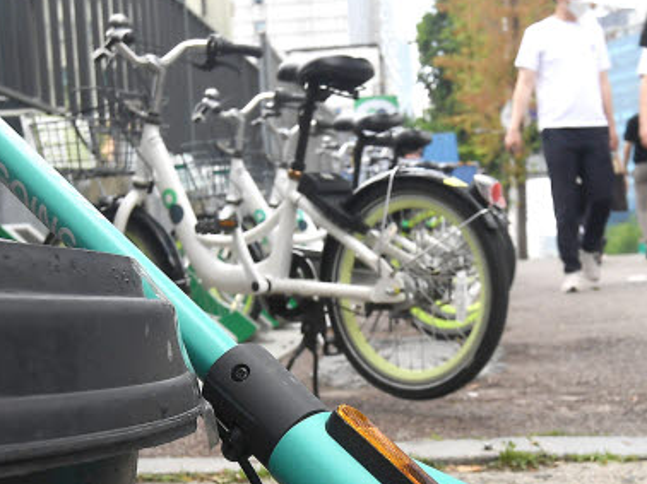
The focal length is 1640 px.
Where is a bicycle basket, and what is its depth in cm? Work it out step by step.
Location: (86, 142)
Opposite edges: (24, 134), (134, 147)
Apparent size = √((134 - 24)² + (147 - 134)²) = 111 px
Physical size ≈ 31.8 cm
Distance = focal length × physical size / apparent size = 1640 × 31.8 / 111 = 469.8 cm
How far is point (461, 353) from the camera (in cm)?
356.0
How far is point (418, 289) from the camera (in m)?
3.595
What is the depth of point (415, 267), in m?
3.601
